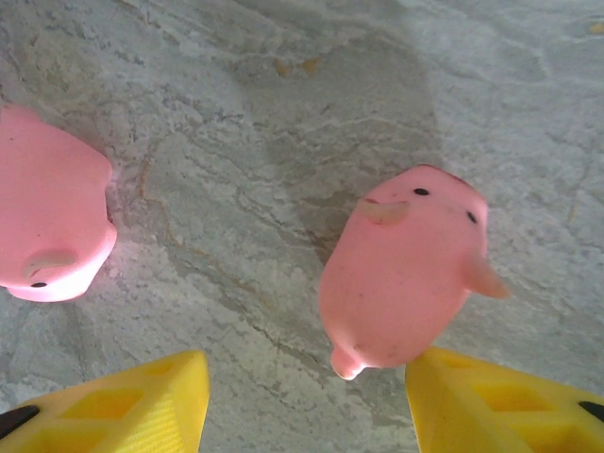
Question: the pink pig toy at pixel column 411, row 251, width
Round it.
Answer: 4 centimetres

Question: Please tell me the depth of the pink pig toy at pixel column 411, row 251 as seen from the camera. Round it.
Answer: 8 centimetres

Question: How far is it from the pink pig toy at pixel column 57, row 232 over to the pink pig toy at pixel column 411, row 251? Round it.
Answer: 8 centimetres

